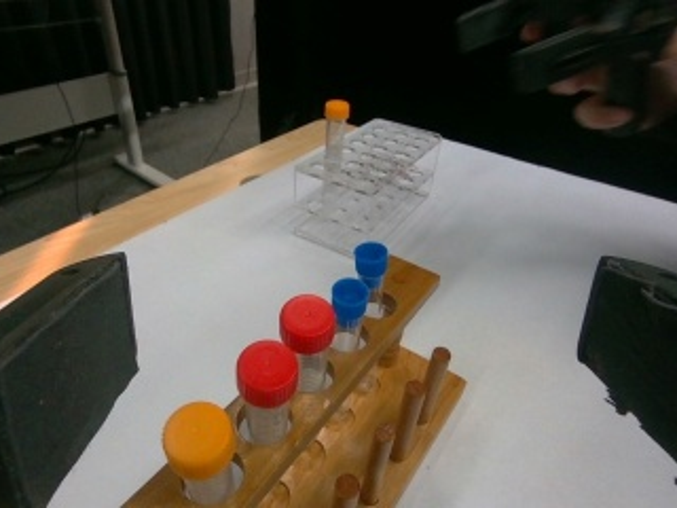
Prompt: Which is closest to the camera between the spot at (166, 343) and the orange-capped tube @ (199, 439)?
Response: orange-capped tube @ (199, 439)

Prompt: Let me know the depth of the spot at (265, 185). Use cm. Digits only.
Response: 53.0

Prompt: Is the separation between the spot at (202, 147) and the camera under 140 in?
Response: yes

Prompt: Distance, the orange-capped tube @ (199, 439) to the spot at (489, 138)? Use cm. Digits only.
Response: 102.0

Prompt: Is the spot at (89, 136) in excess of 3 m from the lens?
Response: no

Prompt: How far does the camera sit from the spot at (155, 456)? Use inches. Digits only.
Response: 10.1

